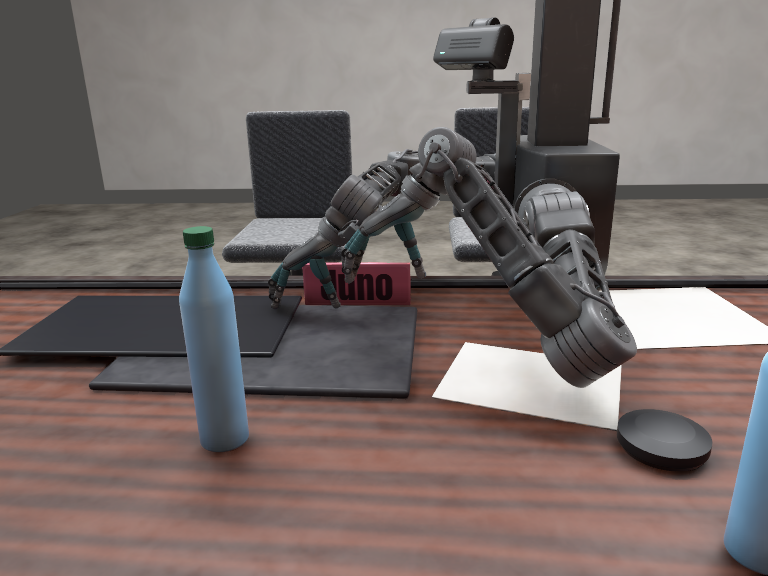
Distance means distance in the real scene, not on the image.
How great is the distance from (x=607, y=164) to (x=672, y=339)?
0.343 m

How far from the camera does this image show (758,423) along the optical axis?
0.551 metres

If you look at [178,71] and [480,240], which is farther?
[178,71]

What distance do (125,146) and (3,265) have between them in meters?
2.659

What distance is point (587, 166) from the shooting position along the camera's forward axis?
114.6 centimetres

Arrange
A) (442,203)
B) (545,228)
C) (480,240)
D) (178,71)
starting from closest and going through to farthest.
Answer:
(480,240), (545,228), (442,203), (178,71)

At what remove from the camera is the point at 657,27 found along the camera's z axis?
5.676 meters

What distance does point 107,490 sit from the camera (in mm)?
719

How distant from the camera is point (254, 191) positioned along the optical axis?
2.861 m

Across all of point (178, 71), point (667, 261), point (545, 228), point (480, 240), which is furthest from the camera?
point (178, 71)

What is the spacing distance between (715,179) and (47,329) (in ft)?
21.321

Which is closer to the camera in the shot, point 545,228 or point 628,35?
point 545,228

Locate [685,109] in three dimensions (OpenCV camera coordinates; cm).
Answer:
(294.0, -174.1, 591.1)

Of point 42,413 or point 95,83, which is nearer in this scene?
point 42,413

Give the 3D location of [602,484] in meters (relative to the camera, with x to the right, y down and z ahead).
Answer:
(0.256, 0.231, 0.711)

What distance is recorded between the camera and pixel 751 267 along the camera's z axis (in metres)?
3.702

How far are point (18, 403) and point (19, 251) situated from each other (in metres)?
4.058

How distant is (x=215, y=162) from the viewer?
6359 mm

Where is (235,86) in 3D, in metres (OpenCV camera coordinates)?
(-1.490, -2.022, 6.082)

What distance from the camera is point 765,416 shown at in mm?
542

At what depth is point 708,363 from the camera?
987mm

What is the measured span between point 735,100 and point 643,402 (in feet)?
20.173

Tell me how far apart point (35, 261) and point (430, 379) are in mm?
4023
